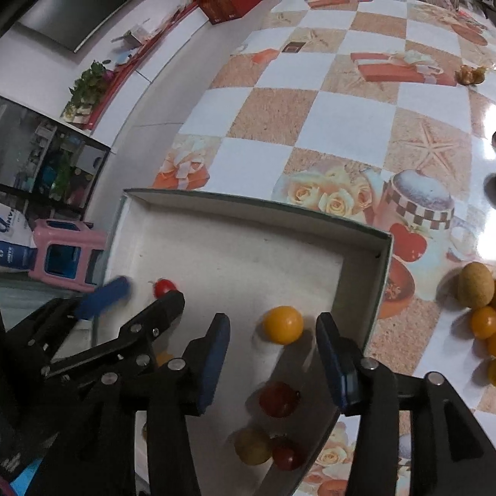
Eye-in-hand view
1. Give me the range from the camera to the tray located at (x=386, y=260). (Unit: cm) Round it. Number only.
10
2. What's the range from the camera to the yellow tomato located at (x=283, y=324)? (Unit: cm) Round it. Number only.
13
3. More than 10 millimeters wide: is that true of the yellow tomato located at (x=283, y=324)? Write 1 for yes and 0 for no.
1
